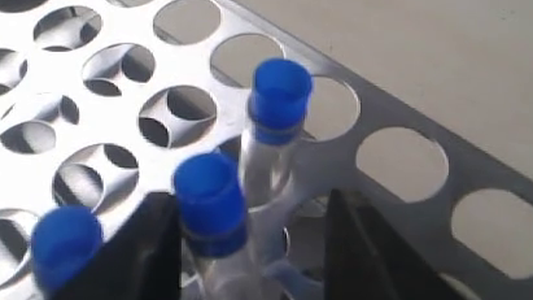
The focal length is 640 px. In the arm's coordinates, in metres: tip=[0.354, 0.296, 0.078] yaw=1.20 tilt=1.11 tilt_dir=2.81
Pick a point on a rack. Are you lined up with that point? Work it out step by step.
Rack: pixel (446, 190)
Where the gripper would land, going straight down: (254, 234)
Gap right in the picture ≈ 0.042 m
Gap up in the picture ≈ 0.021 m
Picture right, in the arm's axes = (cos(yaw), sin(yaw)) = (cos(1.20), sin(1.20)) = (0.362, 0.932)
Picture up, in the arm's axes = (-sin(yaw), cos(yaw)) = (-0.932, 0.362)
Move = gap right * picture right + gap up * picture up = 0.042 * (0.362, 0.932) + 0.021 * (-0.932, 0.362) = (-0.004, 0.047) m
Target = tip + move = (0.354, 0.296) + (-0.004, 0.047) = (0.350, 0.343) m
Distance to move = sqrt((-0.004)^2 + 0.047^2) = 0.047 m
Lined up (within 0.02 m)? 0.047 >= 0.02, so no
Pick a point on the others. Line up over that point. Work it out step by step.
Others: pixel (65, 248)
Where the gripper would land, going straight down: (254, 234)
Gap right in the picture ≈ -0.029 m
Gap up in the picture ≈ -0.010 m
Picture right, in the arm's axes = (cos(yaw), sin(yaw)) = (cos(1.20), sin(1.20)) = (0.362, 0.932)
Picture up, in the arm's axes = (-sin(yaw), cos(yaw)) = (-0.932, 0.362)
Move = gap right * picture right + gap up * picture up = -0.029 * (0.362, 0.932) + (-0.010) * (-0.932, 0.362) = (-0.001, -0.031) m
Target = tip + move = (0.354, 0.296) + (-0.001, -0.031) = (0.353, 0.265) m
Distance to move = sqrt((-0.001)^2 + (-0.031)^2) = 0.031 m
Lined up already (within 0.02 m)? 0.031 >= 0.02, so no
